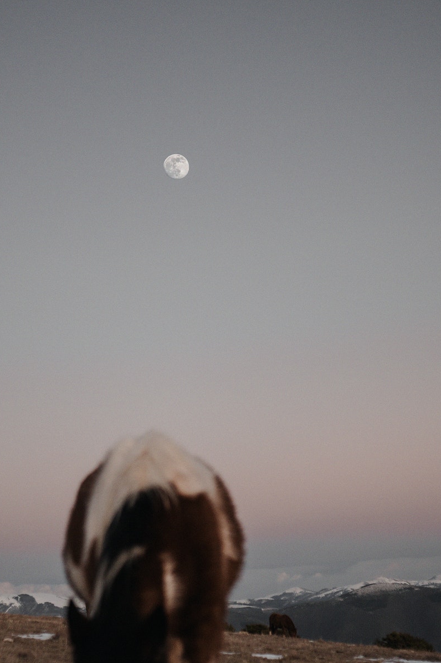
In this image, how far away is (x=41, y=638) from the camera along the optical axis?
12.5 metres

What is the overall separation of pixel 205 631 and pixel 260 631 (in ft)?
90.7

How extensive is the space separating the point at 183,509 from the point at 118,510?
48 cm

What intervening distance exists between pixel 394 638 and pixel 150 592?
25655 millimetres

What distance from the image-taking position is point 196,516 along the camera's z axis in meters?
3.98

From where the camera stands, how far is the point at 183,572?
371 cm

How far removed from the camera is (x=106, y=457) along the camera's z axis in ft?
16.8

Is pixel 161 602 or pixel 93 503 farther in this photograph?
pixel 93 503

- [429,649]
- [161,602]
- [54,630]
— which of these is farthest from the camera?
[429,649]

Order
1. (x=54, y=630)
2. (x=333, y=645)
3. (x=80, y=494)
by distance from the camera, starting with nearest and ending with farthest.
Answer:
1. (x=80, y=494)
2. (x=54, y=630)
3. (x=333, y=645)

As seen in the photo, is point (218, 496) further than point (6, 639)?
No

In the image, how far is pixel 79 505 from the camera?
5.56 metres

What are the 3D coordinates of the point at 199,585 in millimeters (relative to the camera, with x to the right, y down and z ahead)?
(-151, 1870, 3801)

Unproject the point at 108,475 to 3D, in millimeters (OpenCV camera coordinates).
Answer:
(-940, 1246, 4436)

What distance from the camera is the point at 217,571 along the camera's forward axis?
3.86 m

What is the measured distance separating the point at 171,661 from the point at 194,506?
1.22 meters

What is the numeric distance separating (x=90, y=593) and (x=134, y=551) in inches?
54.7

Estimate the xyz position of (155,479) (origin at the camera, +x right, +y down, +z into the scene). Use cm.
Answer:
(-50, 116, 405)

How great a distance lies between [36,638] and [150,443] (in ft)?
36.0

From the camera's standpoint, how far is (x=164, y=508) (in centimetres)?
382

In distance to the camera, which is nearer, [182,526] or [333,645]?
[182,526]

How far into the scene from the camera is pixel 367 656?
1560cm

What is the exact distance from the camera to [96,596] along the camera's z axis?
11.8 ft
